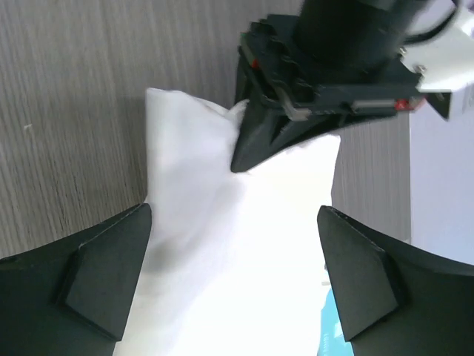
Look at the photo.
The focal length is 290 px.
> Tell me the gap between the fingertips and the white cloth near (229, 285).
3.9 in
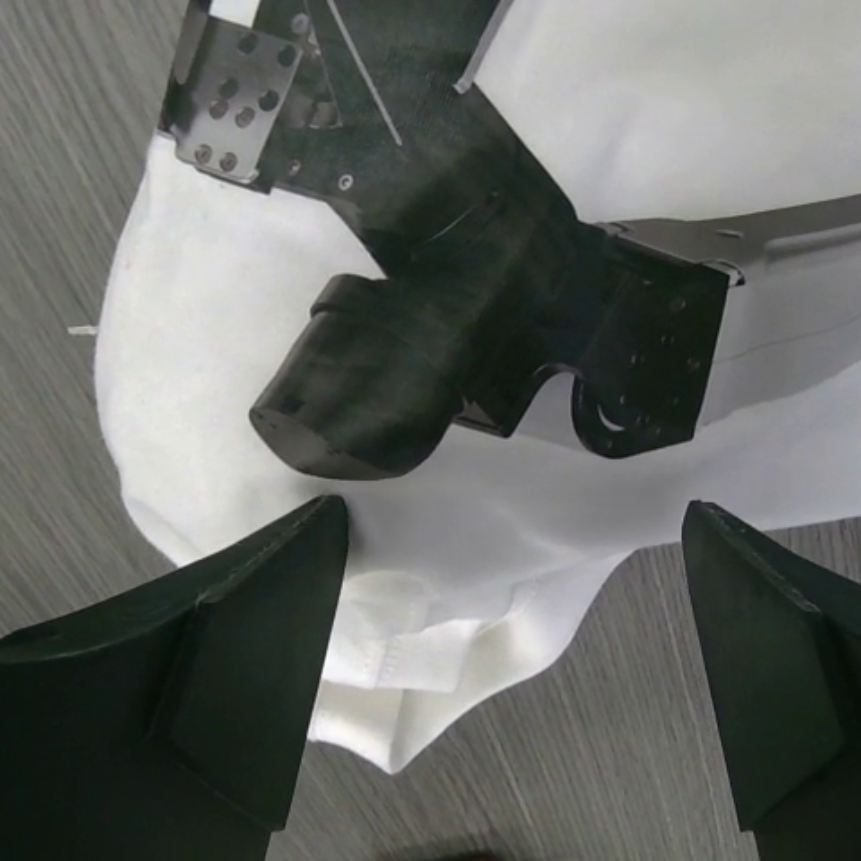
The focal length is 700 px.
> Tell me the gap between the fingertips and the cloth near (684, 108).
3.4 in
